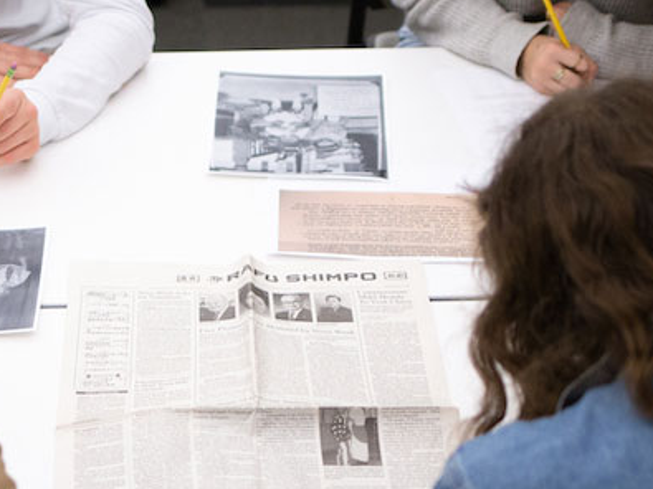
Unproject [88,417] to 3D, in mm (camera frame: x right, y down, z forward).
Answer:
(-209, 152, 1293)

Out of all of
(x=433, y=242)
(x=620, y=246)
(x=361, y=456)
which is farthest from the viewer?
(x=433, y=242)

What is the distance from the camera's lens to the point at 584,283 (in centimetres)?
95

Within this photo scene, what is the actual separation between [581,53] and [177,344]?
27.4 inches

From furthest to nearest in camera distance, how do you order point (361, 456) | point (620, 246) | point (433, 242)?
point (433, 242)
point (361, 456)
point (620, 246)

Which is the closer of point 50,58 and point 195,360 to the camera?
point 195,360

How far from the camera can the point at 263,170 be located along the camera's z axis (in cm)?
163

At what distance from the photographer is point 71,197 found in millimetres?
1572

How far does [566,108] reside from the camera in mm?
999

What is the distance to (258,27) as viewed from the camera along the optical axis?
332cm

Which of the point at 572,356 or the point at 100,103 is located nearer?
the point at 572,356

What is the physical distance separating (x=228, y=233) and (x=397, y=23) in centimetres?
183

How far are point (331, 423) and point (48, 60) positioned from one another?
677mm

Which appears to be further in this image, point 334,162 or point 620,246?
point 334,162

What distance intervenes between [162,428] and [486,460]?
42 cm

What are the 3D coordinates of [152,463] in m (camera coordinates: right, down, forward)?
(-0.15, 0.19, 1.26)

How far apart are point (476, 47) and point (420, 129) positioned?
0.18 metres

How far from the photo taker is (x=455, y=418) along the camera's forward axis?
133 cm

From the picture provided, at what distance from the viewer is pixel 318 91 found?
5.84 ft

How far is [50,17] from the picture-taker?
6.49 feet

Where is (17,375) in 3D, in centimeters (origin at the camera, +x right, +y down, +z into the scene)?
(-28, 12, 133)

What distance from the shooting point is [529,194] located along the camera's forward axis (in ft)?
3.21

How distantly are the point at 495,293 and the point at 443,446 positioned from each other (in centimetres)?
31
